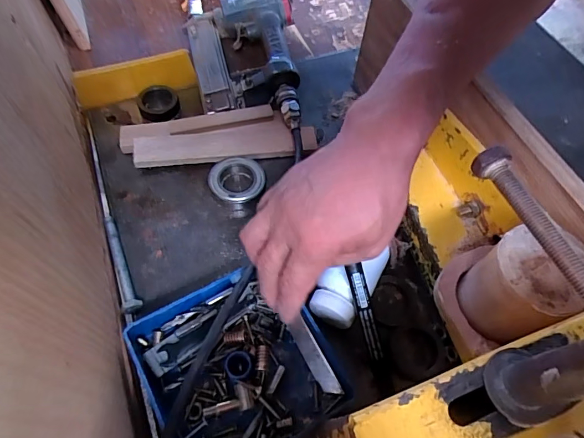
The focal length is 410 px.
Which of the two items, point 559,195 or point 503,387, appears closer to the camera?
point 503,387

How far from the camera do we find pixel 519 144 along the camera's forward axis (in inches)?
12.45

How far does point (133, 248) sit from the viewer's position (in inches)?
15.46

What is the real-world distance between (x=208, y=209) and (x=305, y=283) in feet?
0.593

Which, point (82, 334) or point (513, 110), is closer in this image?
point (82, 334)

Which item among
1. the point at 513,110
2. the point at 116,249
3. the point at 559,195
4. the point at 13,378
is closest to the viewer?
the point at 13,378

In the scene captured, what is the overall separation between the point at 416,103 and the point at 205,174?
251 millimetres

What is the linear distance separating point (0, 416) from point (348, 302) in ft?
0.799

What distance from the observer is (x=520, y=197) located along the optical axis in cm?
18.5

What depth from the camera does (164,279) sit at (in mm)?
381

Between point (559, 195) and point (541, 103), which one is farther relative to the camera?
point (541, 103)

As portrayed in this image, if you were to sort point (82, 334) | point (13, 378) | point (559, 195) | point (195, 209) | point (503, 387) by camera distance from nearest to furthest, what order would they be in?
point (13, 378)
point (503, 387)
point (82, 334)
point (559, 195)
point (195, 209)

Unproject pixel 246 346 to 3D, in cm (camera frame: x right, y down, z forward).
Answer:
(-3.8, 10.7, 34.1)

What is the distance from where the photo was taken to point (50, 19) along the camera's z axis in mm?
472

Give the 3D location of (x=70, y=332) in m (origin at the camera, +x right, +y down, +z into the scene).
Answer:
(-0.129, 0.066, 0.236)

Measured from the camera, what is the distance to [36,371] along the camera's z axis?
18.5 cm

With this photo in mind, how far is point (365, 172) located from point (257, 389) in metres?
0.190

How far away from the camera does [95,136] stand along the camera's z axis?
45.4cm

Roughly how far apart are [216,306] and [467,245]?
228 millimetres

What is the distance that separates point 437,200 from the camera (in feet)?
1.273

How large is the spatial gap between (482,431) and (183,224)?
30.9cm

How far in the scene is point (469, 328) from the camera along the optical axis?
311 mm

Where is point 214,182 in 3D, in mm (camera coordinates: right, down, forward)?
(-81, -38, 422)
